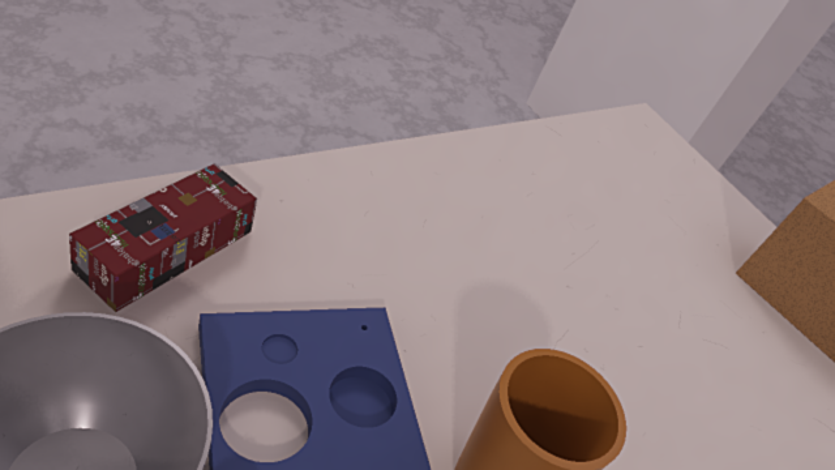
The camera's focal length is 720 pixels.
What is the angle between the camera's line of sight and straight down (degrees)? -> 47 degrees
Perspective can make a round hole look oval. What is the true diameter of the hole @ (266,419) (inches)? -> 2 in
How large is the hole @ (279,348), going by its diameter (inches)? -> 1 in
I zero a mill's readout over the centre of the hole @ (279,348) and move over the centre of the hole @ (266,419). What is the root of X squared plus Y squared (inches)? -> 2 in
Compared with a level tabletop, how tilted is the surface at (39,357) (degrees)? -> 68 degrees
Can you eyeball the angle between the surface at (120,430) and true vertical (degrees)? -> 47 degrees
